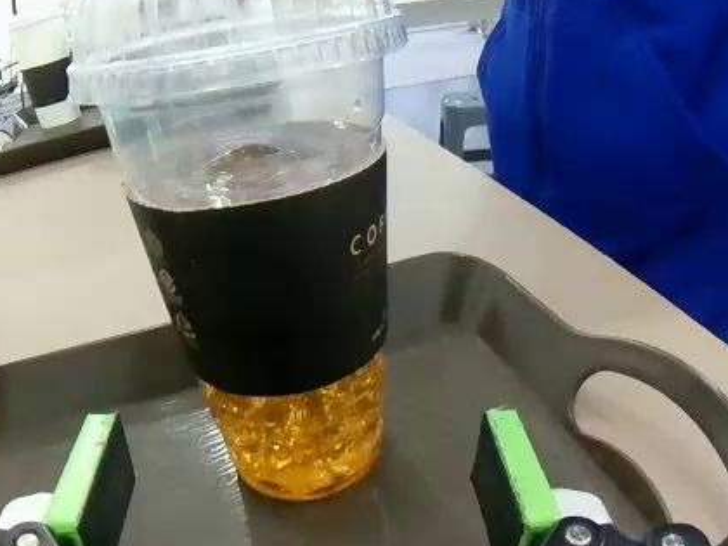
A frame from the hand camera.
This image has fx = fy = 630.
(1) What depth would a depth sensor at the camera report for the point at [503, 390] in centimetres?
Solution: 25.2 cm.
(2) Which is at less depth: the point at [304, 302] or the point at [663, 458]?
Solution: The point at [304, 302].
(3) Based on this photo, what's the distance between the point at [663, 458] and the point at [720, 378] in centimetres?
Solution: 6.0 cm.
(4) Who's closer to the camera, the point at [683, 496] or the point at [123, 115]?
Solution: The point at [123, 115].
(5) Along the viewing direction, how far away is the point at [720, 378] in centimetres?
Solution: 23.9 cm.
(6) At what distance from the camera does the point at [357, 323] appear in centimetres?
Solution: 18.0 cm.
